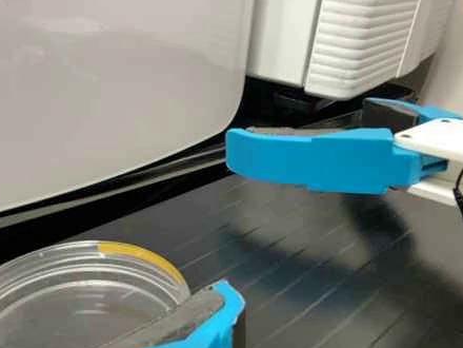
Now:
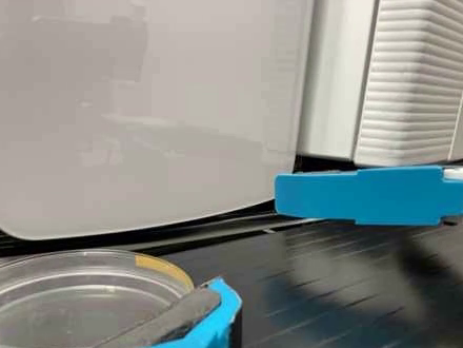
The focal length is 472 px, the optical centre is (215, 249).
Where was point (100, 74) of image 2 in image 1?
[44, 55]
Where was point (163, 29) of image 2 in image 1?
out of view
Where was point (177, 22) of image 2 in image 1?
out of view
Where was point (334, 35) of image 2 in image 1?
out of view
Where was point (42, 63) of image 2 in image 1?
out of view
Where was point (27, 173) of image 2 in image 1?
out of view
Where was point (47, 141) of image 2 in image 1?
out of view
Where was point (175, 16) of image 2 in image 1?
out of view
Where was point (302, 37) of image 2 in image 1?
out of view
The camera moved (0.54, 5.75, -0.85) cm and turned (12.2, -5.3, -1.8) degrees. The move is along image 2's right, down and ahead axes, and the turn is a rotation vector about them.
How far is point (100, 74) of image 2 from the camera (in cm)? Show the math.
Match in image 1: (44, 55)
Lens distortion: small
With the camera's turn undone = (44, 55) rotated by (-12.2, 5.3, 1.8) degrees = (105, 164)
Disparity in y = 164 - 74 = 90 px
Pixels from centre = 164 - 249 = -85 px
Depth = (focal length * move down - pixels from centre * move ahead) / disparity = (472 * 5.75 - (-85) * (-0.85)) / 90 = (2714 - 72.25) / 90 = 2641.75 / 90 = 29.4 cm
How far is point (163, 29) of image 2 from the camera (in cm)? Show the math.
Match in image 1: out of view, so can't triangulate
Depth by eye ≈ 31.1 cm
